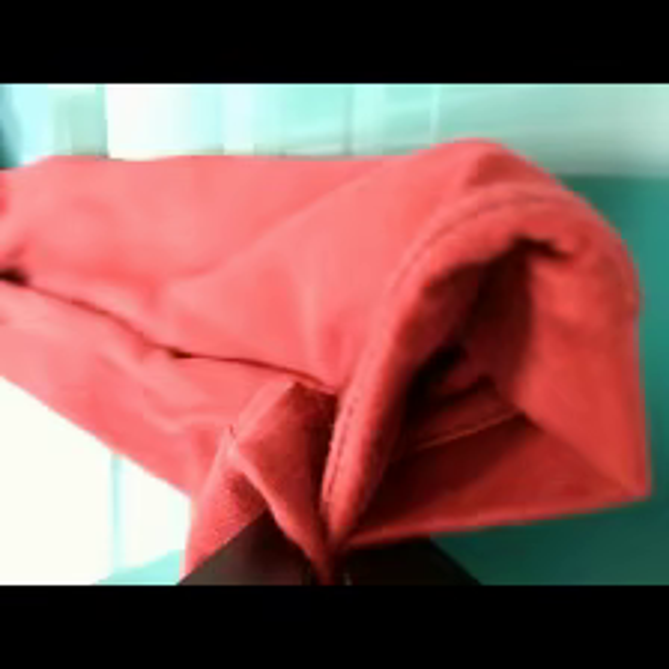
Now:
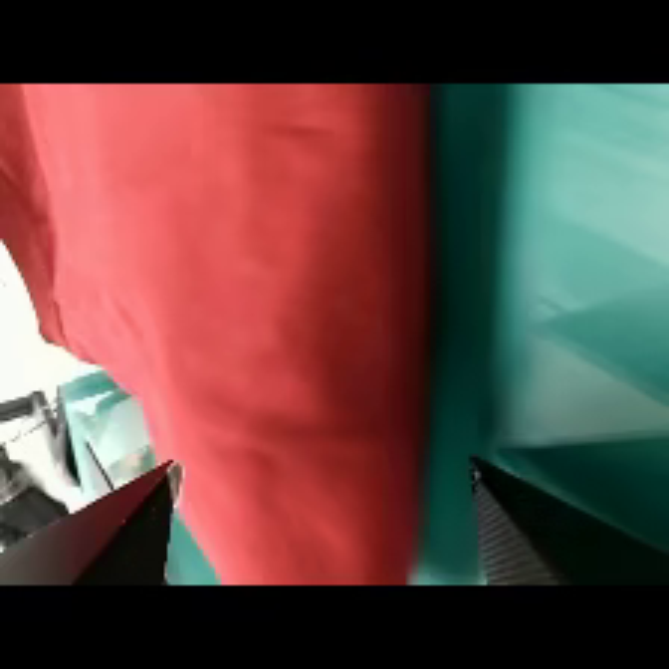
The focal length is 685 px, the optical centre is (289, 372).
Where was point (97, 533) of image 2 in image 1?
on the gripper
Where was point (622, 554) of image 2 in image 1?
on the gripper
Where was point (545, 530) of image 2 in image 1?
on the gripper
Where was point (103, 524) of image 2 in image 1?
on the gripper
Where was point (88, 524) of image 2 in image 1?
on the gripper
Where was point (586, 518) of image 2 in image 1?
on the gripper
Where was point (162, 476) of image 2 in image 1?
on the gripper
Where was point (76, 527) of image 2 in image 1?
on the gripper
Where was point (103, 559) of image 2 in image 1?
on the gripper
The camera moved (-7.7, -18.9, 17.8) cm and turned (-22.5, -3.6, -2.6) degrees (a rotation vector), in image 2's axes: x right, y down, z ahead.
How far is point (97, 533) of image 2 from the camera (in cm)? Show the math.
Same point in image 1: it moves with the camera, so can't triangulate
Depth ≈ 12.3 cm
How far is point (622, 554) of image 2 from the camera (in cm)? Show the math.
Same point in image 1: it moves with the camera, so can't triangulate
Depth ≈ 11.5 cm
